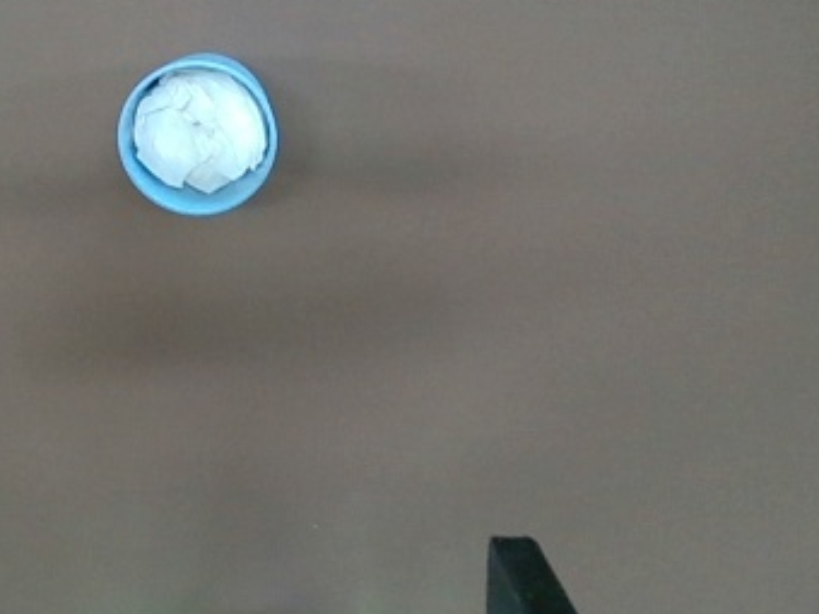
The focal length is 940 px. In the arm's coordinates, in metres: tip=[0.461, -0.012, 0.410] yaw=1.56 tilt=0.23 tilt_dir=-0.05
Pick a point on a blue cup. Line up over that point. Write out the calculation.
Blue cup: pixel (184, 201)
Spot straight below the gripper: (257, 125)
Offset right in the image: about -0.040 m
Offset up in the image: about -0.037 m
Image right, in the arm's axes = (cos(yaw), sin(yaw)) = (cos(1.56), sin(1.56)) = (0.011, 1.000)
Image up, in the arm's axes = (-sin(yaw), cos(yaw)) = (-1.000, 0.011)
Move = offset right * image right + offset up * image up = -0.040 * (0.011, 1.000) + (-0.037) * (-1.000, 0.011) = (0.037, -0.040) m
Goal = tip + move = (0.461, -0.012) + (0.037, -0.040) = (0.498, -0.052) m
Length of the move = sqrt(0.037^2 + (-0.040)^2) = 0.054 m
Lined up to begin with (within 0.02 m)? 0.054 >= 0.02, so no
